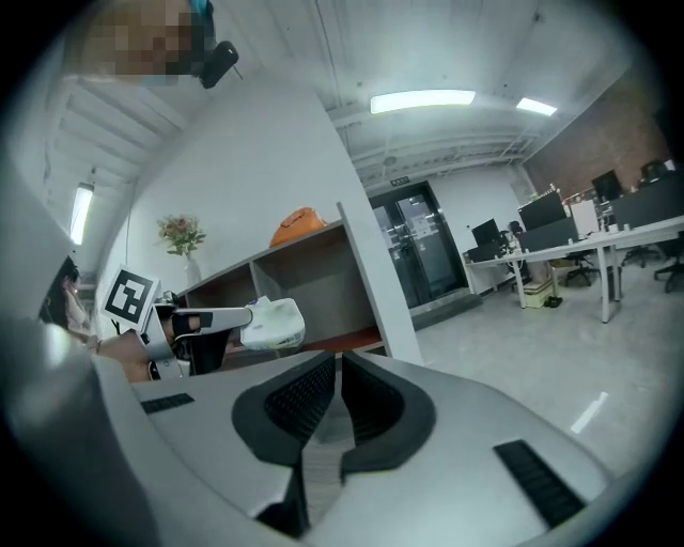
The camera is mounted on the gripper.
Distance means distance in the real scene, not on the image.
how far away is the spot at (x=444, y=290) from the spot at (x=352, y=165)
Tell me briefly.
About 3.276m apart.
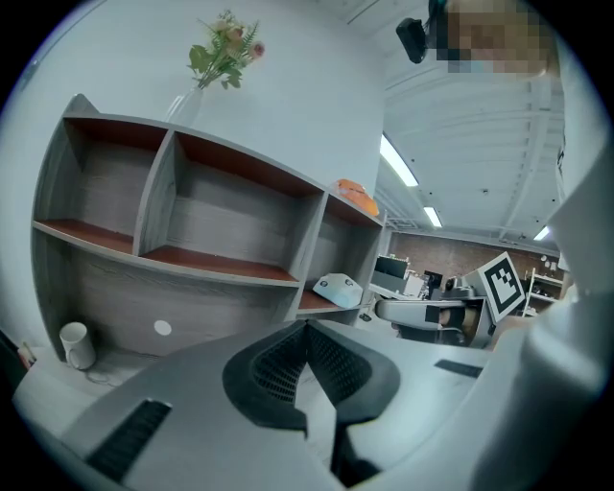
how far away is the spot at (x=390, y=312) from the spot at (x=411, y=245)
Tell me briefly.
About 5.671m apart.
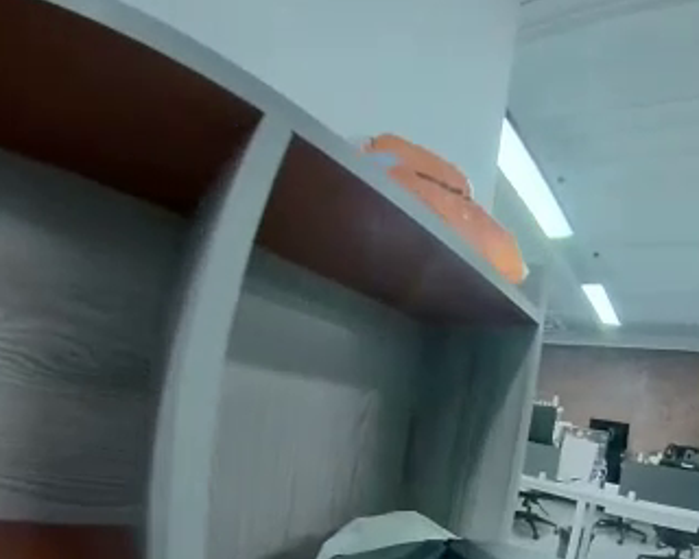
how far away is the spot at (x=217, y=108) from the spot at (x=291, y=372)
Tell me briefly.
About 0.190m apart.
